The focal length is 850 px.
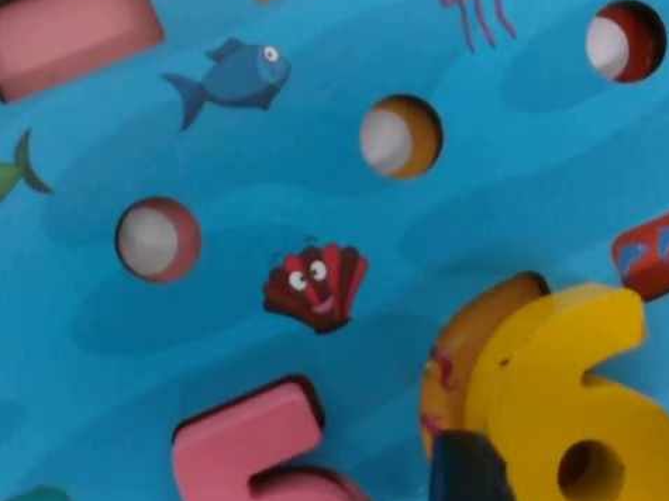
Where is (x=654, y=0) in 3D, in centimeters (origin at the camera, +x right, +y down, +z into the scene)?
(4.7, -3.7, 13.1)

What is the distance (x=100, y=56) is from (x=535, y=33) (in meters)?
0.063

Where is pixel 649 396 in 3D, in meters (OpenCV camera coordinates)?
(0.048, 0.022, 0.133)

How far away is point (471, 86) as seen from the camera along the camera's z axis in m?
0.128

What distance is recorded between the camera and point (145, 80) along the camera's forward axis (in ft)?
0.398

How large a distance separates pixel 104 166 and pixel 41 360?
0.029m

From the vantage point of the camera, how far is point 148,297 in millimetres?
122

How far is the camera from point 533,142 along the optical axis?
12.9cm

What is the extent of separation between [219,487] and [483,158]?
61mm

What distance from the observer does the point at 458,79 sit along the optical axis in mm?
127

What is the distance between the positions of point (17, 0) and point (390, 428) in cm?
8.2

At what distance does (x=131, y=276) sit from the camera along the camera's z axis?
0.122 metres

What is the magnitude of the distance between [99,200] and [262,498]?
0.157 ft

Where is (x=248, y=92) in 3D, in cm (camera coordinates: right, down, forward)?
(-1.2, -2.3, 12.3)

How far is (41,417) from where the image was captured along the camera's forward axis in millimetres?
120

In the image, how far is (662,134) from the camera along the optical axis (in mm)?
132

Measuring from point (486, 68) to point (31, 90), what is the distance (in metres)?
0.066

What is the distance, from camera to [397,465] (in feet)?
0.419
